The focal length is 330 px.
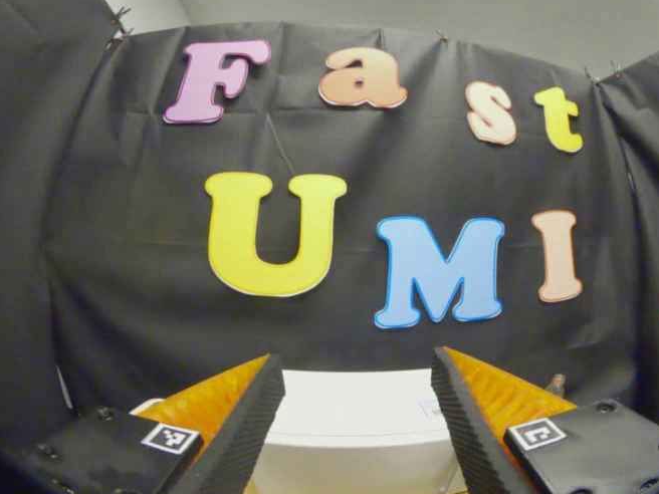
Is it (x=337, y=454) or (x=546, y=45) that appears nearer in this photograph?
(x=337, y=454)

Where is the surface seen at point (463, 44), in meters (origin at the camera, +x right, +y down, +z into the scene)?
(0.493, -0.844, 0.890)

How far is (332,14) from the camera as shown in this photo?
6.093ft

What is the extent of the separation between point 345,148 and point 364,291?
1.420ft

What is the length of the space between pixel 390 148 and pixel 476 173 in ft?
0.87

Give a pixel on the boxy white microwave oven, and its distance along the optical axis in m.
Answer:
(357, 435), 0.418 m

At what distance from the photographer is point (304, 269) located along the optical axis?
2.541ft

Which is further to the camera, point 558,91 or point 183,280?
point 558,91

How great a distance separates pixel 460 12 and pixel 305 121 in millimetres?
1994

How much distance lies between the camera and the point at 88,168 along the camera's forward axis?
2.326ft

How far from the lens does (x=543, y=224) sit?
805mm

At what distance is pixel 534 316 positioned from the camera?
786mm

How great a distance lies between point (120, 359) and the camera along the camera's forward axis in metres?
0.68

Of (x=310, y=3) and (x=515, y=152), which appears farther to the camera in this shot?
(x=310, y=3)

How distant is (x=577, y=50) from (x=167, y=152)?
3.01m

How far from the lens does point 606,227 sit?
792 millimetres

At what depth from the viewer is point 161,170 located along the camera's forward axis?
0.76 meters

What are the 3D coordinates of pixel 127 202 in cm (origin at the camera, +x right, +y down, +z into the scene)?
(-54.3, -11.7, 72.8)
